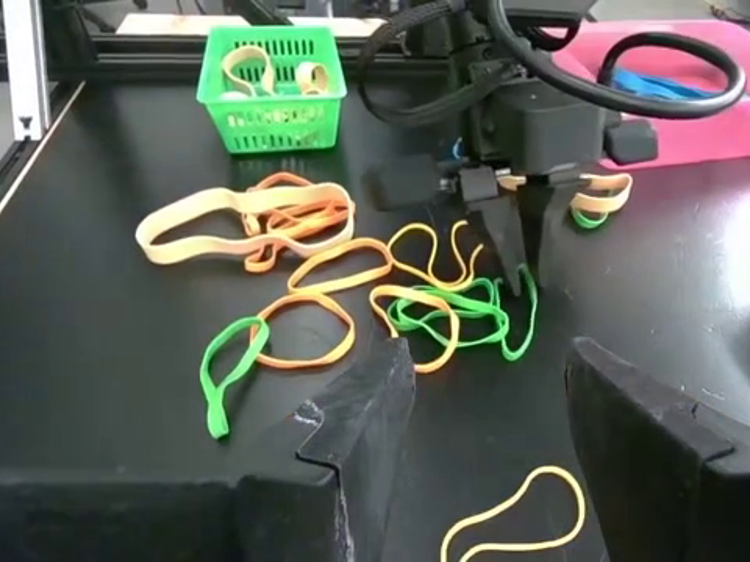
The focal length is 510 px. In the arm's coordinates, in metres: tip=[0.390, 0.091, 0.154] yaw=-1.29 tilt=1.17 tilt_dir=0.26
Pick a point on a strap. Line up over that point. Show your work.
Strap: at (211, 200)
Spot straight below the gripper: below the image
Offset right in the image ≈ -0.178 m
Offset up in the image ≈ 0.239 m
Image right, in the arm's axes = (cos(yaw), sin(yaw)) = (cos(-1.29), sin(-1.29)) = (0.277, -0.961)
Image up, in the arm's axes = (-sin(yaw), cos(yaw)) = (0.961, 0.277)
Move = offset right · image right + offset up · image up = -0.178 · (0.277, -0.961) + 0.239 · (0.961, 0.277) = (0.180, 0.237) m
Goal = tip + move = (0.390, 0.091) + (0.180, 0.237) = (0.570, 0.328) m
Distance to move = √(0.180² + 0.237²) = 0.298 m
Already lined up (within 0.02 m)? 0.298 ≥ 0.02, so no
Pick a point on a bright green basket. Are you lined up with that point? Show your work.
Bright green basket: at (285, 122)
Spot straight below the gripper: below the image
Offset right in the image ≈ -0.140 m
Offset up in the image ≈ 0.319 m
Image right, in the arm's axes = (cos(yaw), sin(yaw)) = (cos(-1.29), sin(-1.29)) = (0.277, -0.961)
Image up, in the arm's axes = (-sin(yaw), cos(yaw)) = (0.961, 0.277)
Move = offset right · image right + offset up · image up = -0.140 · (0.277, -0.961) + 0.319 · (0.961, 0.277) = (0.268, 0.223) m
Goal = tip + move = (0.390, 0.091) + (0.268, 0.223) = (0.658, 0.314) m
Distance to move = √(0.268² + 0.223²) = 0.349 m
Lined up (within 0.02 m)? 0.349 ≥ 0.02, so no
